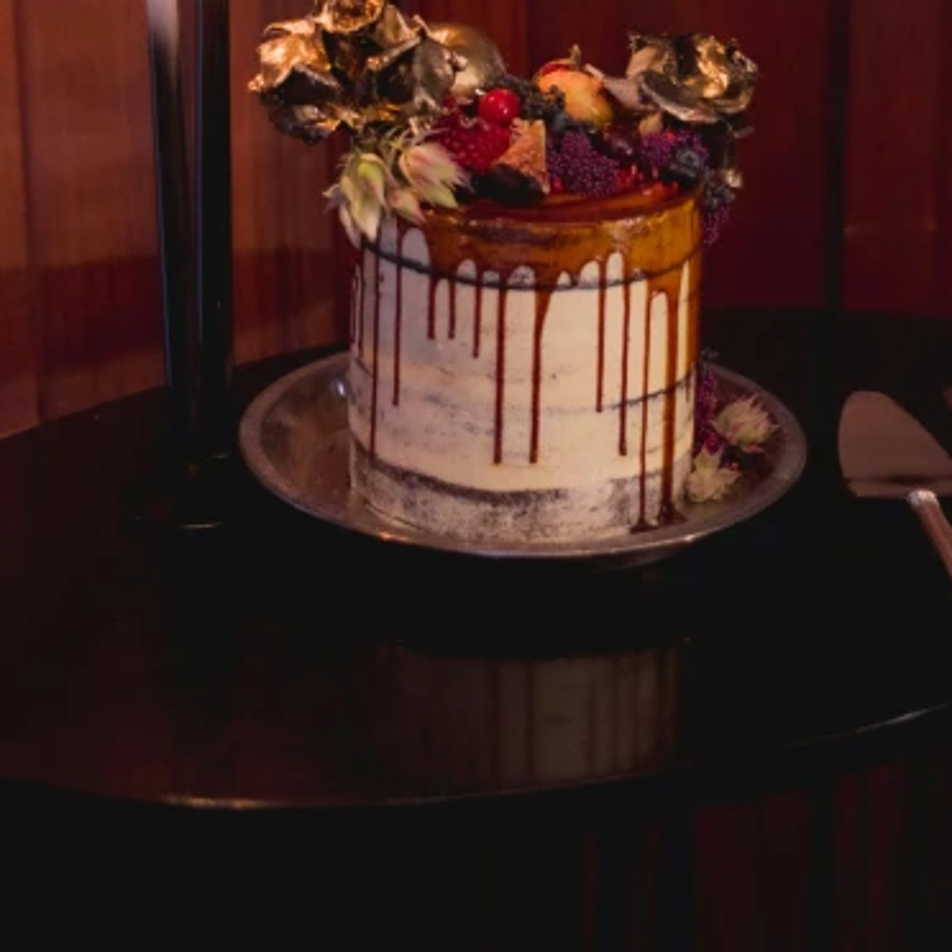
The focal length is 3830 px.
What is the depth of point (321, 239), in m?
2.39
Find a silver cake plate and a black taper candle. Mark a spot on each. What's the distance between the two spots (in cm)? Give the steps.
Silver cake plate: at (328, 495), depth ~ 178.4 cm
Black taper candle: at (211, 60), depth ~ 172.1 cm
Gap across the image ~ 20.8 cm
Depth gap = 178.4 - 172.1 = 6.3 cm
Straight-line distance = sqrt(gap across the image**2 + depth gap**2) = sqrt(20.8**2 + 6.3**2) = 21.7 cm
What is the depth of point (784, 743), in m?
1.59
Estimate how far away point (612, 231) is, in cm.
169.7
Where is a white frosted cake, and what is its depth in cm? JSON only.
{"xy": [523, 269], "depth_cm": 169.1}
